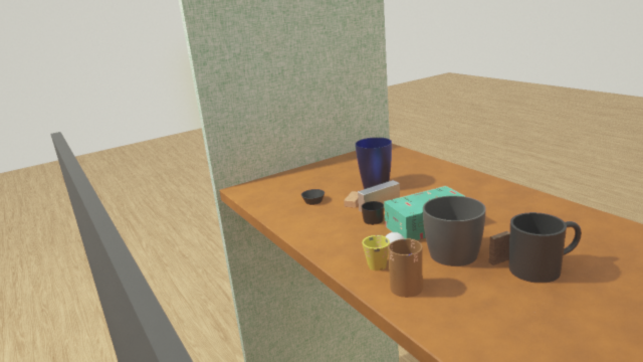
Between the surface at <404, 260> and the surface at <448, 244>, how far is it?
Approximately 11.0 centimeters
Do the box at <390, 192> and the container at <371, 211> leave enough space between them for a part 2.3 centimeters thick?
No
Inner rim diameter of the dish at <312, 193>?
Approximately 5.0 centimeters
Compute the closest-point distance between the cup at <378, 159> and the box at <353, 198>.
Approximately 3.5 centimeters
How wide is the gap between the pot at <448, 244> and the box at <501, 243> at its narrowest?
Approximately 1.3 centimeters
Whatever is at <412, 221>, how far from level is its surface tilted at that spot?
Approximately 89°
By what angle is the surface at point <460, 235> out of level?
Approximately 86°
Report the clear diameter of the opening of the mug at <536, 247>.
Approximately 7.3 centimeters
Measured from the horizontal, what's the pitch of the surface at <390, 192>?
Approximately 89°
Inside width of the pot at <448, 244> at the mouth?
Approximately 9.6 centimeters
